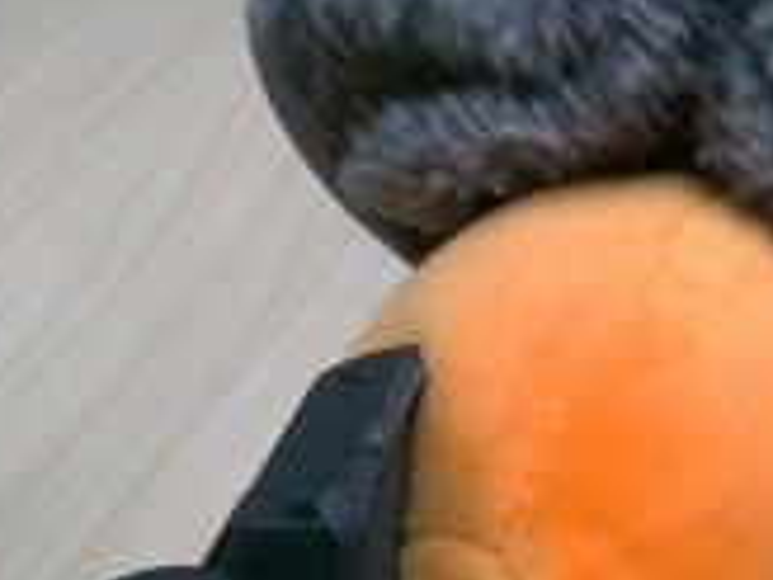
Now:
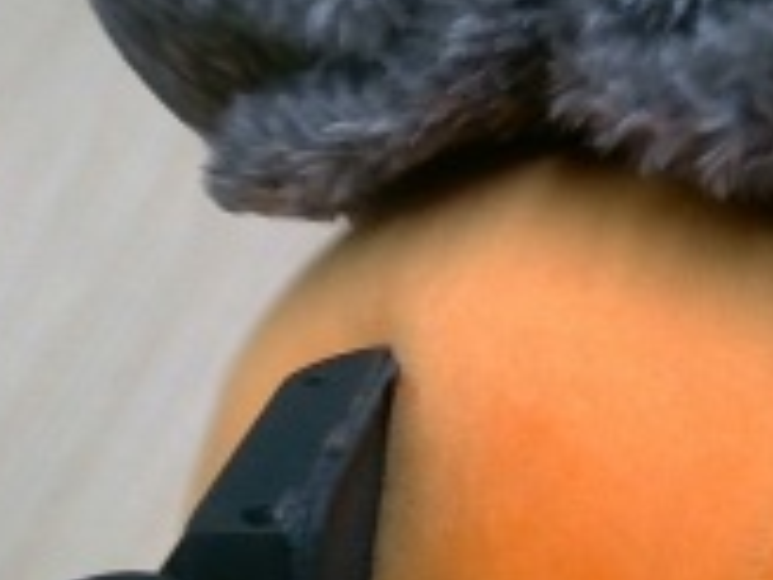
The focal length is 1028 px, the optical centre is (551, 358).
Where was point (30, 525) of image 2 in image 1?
[105, 522]
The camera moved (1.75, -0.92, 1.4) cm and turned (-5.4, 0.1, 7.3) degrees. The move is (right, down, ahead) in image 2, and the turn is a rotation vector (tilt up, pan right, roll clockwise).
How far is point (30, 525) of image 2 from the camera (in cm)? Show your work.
Match in image 1: (105, 522)
Lens distortion: small
With the camera's turn undone = (105, 522) rotated by (5.4, -0.1, -7.3) degrees = (127, 479)
Shift in x = 127 - 30 = 97 px
Pixels from centre = 127 - 551 = -424 px
Depth = (focal length × move right - pixels from centre × move ahead) / shift = (1028 × 1.75 - (-424) × 1.4) / 97 = (1799 - (-593.6)) / 97 = 2392.6 / 97 = 24.7 cm
